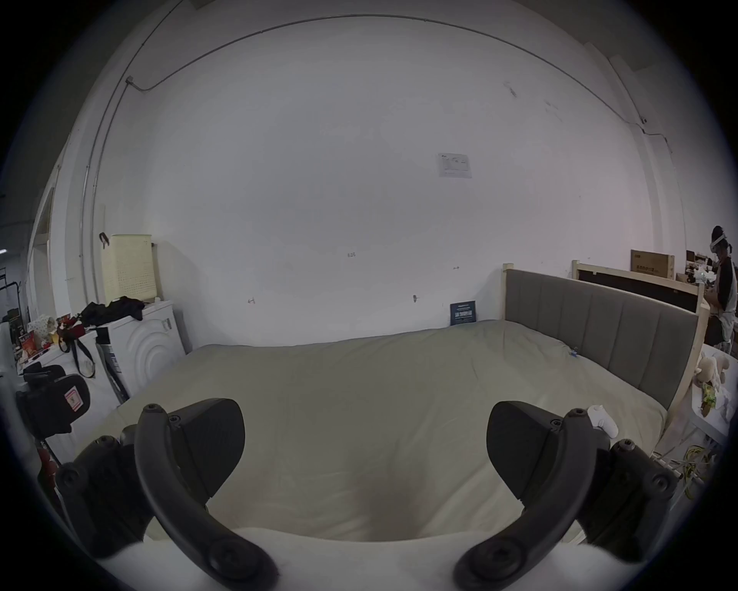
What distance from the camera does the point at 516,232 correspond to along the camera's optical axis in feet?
3.98

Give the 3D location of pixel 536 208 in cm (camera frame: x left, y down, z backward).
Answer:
(-120.2, -62.8, -118.5)

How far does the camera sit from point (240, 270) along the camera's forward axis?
45.99 inches

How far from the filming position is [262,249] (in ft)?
3.79

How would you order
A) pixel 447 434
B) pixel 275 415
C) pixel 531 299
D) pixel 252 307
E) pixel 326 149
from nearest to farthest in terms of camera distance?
pixel 447 434, pixel 275 415, pixel 531 299, pixel 326 149, pixel 252 307

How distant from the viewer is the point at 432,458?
1.321ft

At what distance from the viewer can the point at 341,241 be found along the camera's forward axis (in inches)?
46.31

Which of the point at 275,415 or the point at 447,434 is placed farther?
the point at 275,415

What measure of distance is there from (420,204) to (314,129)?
78.7cm

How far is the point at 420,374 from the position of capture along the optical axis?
771 mm

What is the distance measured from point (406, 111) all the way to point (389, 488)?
172.7 cm

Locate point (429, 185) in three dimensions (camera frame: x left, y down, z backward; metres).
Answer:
(-0.354, -0.643, -1.142)

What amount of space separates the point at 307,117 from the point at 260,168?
1.425 feet

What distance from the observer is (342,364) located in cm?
91.3

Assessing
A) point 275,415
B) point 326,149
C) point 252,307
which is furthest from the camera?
point 252,307

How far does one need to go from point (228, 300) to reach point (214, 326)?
23.3cm

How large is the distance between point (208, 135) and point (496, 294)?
7.438 feet

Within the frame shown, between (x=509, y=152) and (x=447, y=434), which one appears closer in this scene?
(x=447, y=434)

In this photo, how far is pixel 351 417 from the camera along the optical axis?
581 millimetres

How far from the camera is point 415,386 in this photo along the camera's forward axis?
0.70 metres

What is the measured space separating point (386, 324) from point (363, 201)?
2.336ft

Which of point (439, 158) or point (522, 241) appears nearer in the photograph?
point (439, 158)

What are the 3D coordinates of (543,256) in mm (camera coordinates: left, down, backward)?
(-1279, -289, -1254)
